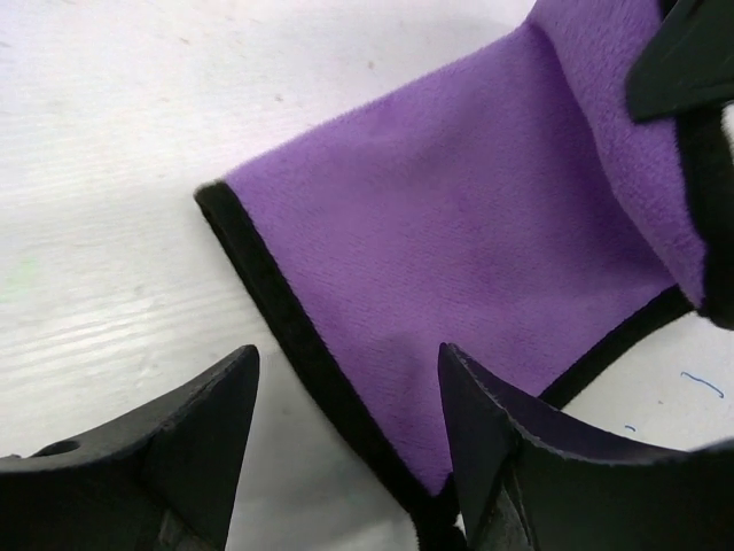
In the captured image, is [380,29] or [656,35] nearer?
[656,35]

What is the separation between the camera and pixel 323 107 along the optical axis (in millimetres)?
188

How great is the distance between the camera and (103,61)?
0.173 meters

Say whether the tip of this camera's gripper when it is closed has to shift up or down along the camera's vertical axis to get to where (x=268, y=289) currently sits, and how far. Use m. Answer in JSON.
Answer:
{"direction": "up", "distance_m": 0.021}

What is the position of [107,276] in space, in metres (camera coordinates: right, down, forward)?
(-0.096, -0.001, 0.159)

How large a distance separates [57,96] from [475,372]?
0.180 metres

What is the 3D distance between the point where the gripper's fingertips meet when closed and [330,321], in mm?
21

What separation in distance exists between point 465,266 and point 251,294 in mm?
83

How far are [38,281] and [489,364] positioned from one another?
0.167 meters

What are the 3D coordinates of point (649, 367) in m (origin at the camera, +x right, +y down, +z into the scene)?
(0.123, 0.039, 0.197)

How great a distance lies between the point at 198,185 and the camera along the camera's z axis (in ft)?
0.563

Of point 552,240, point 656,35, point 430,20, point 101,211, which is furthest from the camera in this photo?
point 430,20

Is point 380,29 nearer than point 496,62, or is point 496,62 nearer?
point 496,62

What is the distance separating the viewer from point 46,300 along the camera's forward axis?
6.06 inches

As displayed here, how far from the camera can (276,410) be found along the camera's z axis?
0.163 metres

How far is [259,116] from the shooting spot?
0.597 ft

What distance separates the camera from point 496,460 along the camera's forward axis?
0.087 m

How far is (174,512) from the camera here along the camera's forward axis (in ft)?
0.271

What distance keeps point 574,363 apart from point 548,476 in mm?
133

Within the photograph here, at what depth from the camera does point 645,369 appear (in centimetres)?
19.7

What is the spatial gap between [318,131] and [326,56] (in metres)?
0.040

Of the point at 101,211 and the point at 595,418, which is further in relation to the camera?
the point at 595,418

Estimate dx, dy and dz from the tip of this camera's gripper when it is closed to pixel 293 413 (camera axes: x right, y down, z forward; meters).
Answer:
(-0.022, 0.025, 0.015)

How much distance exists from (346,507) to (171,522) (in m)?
0.092

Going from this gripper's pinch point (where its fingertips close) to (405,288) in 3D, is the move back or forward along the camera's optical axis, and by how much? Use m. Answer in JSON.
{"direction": "forward", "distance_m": 0.025}

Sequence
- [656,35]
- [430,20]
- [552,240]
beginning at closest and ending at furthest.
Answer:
[656,35]
[552,240]
[430,20]

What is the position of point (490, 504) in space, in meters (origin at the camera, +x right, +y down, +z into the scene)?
(0.024, 0.046, 0.092)
